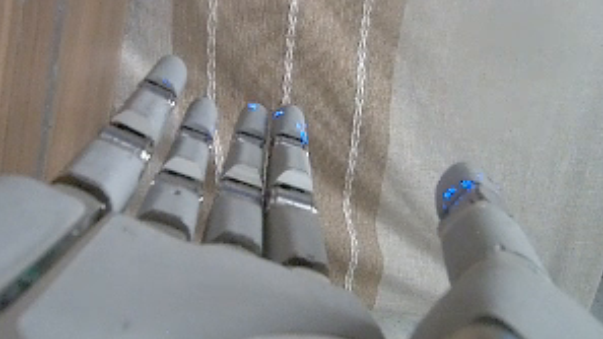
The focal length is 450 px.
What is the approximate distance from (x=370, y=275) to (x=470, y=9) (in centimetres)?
39.1

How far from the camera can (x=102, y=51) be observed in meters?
0.449

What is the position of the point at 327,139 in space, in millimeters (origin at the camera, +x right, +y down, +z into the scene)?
(36, -42, 653)

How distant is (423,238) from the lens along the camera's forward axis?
29.31 inches

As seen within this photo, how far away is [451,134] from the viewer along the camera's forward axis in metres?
0.686

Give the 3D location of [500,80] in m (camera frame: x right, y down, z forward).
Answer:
(0.285, -0.121, 0.667)

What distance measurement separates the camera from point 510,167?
0.723 meters

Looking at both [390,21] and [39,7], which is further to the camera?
[390,21]

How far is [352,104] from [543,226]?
38.7cm

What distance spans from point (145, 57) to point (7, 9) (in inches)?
13.95

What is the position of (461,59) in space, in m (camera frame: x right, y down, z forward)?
(0.224, -0.144, 0.646)

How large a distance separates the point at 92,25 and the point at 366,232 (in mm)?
483

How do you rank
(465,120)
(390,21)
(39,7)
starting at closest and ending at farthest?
(39,7) → (390,21) → (465,120)

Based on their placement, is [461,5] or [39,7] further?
[461,5]

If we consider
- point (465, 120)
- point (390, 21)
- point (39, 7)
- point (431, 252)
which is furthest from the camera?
point (431, 252)

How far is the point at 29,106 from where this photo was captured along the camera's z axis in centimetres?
28.7

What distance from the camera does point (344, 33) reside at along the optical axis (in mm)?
606

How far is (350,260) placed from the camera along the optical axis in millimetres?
718

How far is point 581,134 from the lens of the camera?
71.9cm

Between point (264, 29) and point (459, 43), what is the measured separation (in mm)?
273

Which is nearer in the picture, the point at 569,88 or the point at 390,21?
the point at 390,21

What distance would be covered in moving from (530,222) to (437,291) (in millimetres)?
182

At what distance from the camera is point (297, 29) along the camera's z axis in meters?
0.590
